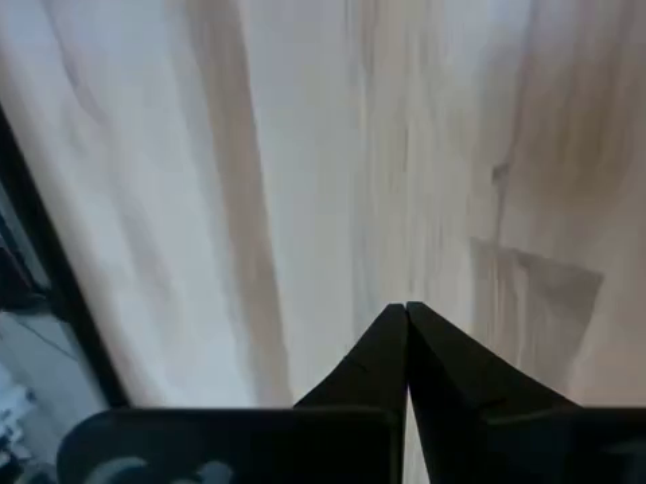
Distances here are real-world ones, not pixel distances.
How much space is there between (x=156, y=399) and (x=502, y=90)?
39.9 cm

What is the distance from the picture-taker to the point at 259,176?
0.188m

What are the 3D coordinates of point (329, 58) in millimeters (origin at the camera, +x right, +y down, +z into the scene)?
(2, -60, 143)

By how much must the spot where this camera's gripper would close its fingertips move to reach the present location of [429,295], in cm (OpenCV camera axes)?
(2.1, 0.0, 5.4)

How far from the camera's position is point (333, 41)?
13.9 cm

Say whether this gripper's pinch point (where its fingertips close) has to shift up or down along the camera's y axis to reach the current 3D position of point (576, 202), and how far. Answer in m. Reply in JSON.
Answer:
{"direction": "up", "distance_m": 0.031}

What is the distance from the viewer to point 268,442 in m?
0.036

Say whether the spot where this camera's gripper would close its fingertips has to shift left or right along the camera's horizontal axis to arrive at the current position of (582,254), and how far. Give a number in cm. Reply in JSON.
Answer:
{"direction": "right", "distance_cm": 5.6}

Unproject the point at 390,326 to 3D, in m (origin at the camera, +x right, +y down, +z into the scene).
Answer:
(0.014, 0.017, 0.089)

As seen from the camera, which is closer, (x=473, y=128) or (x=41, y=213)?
(x=473, y=128)

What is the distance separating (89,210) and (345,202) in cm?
21.1

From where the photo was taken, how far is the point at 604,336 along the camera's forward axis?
128mm

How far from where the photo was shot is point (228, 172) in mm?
199

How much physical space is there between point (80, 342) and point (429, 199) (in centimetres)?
37.8

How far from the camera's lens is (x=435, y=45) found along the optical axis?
0.395 ft

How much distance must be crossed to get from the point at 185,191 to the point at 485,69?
0.160 metres

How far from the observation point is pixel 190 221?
235 millimetres

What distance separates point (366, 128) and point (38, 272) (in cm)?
32.9

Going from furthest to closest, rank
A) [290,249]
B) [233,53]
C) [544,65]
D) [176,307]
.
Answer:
[176,307] > [290,249] > [233,53] > [544,65]

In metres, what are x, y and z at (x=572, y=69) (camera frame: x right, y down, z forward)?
(0.062, -0.043, 0.103)

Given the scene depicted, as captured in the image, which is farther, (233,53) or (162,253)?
(162,253)

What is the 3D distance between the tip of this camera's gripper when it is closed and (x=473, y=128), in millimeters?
61

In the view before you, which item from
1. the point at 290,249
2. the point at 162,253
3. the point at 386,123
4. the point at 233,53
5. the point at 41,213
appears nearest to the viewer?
the point at 386,123

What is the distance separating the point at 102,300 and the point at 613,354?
357 mm

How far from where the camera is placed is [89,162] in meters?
0.270

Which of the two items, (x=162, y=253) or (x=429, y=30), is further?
(x=162, y=253)

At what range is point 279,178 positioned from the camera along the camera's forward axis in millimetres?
182
